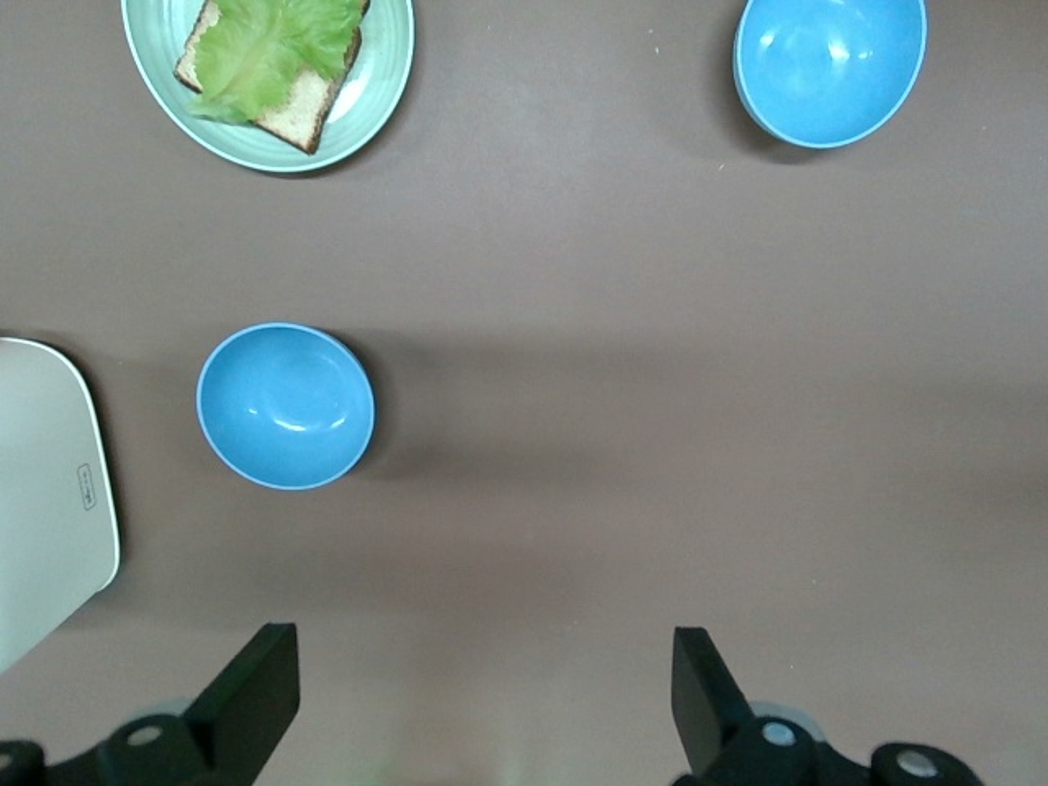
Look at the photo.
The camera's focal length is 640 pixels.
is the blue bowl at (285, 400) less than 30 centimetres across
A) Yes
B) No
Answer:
A
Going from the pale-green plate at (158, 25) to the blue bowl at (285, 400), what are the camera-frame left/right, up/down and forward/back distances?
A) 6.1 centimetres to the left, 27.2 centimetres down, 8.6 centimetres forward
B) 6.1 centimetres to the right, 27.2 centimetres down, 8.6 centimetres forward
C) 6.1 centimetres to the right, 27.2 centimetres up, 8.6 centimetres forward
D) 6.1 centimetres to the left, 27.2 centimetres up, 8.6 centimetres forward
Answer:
B
